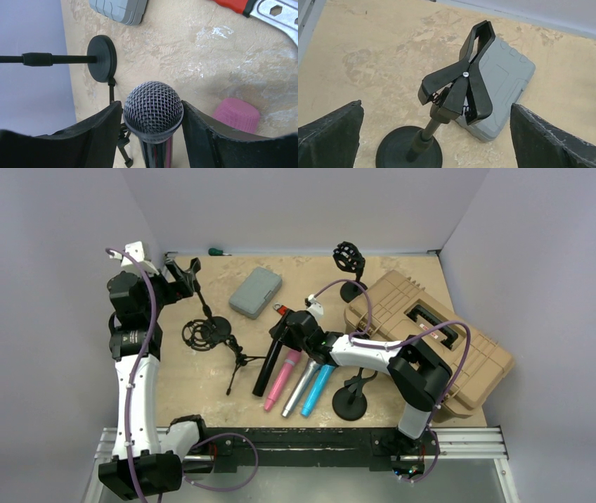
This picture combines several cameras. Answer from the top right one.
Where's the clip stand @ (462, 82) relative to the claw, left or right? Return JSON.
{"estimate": "right"}
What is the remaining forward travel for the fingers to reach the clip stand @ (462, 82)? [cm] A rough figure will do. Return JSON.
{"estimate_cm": 3}
